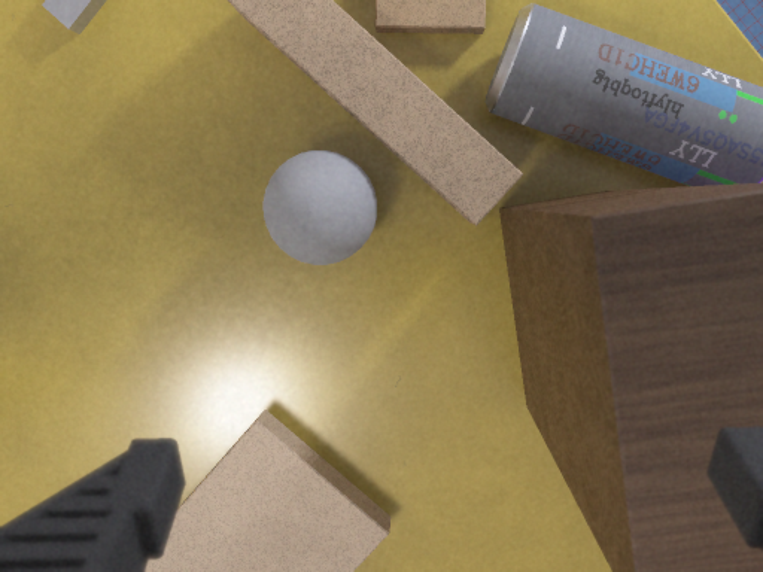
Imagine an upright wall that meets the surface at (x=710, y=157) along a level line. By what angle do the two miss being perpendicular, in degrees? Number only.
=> 35
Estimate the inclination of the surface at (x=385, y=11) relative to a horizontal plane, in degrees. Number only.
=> 1
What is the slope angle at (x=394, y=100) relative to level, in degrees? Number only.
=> 0
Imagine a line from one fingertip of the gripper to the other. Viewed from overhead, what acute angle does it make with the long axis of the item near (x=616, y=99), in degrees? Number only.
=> 21
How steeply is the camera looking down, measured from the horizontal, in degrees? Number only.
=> 82
